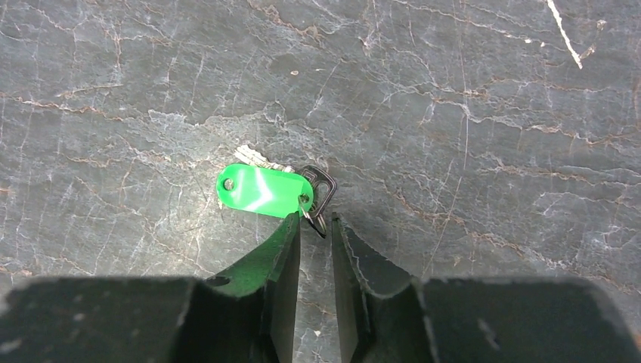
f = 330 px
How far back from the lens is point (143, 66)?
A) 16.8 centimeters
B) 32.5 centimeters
A

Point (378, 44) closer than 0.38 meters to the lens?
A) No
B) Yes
B

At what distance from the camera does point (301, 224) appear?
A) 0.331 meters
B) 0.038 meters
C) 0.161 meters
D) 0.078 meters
C

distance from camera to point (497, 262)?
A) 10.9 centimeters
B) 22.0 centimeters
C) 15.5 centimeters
C

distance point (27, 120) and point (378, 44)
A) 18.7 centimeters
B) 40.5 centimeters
A

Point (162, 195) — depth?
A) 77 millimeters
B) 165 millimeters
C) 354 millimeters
B

